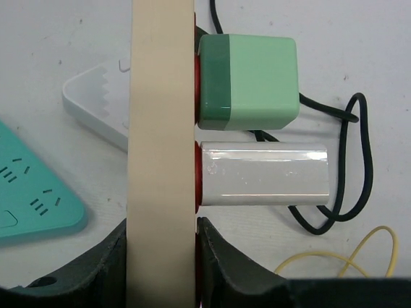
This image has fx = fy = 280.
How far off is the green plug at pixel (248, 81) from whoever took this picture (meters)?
About 0.131 meters.
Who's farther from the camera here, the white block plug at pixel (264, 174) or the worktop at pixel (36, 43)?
The worktop, by depth.
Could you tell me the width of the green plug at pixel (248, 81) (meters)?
0.046 meters, roughly.
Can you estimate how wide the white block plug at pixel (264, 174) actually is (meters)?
I'd say 0.028 meters.
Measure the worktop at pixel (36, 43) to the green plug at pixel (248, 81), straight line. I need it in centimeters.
About 30.0 centimeters.
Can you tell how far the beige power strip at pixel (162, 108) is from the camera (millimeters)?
I'd estimate 125 millimeters.
